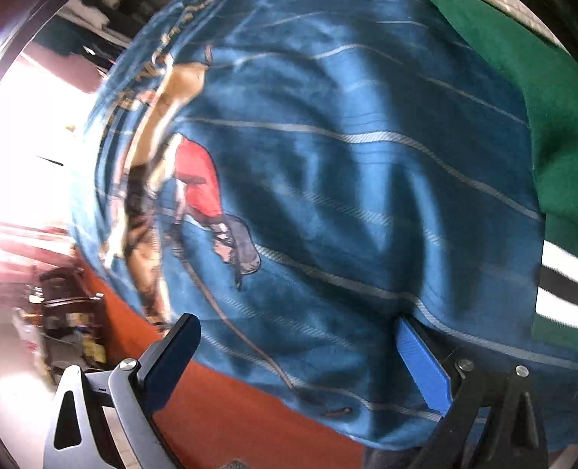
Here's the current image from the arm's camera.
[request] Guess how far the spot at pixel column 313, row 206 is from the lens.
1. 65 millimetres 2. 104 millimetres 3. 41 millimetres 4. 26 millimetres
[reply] 2.
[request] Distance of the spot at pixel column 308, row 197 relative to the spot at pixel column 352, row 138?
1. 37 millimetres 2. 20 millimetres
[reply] 1.
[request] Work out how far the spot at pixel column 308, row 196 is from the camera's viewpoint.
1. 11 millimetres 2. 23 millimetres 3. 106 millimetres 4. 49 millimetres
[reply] 3.
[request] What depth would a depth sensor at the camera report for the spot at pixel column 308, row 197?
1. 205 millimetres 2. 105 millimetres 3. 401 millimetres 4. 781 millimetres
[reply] 2.
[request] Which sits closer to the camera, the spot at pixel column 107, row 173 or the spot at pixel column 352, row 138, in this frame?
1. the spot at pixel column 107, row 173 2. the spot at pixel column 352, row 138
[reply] 2.
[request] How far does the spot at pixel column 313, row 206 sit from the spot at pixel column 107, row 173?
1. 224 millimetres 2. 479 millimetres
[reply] 1.
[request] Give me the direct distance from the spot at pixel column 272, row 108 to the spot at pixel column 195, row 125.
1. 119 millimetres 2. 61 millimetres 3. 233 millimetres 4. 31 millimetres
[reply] 2.
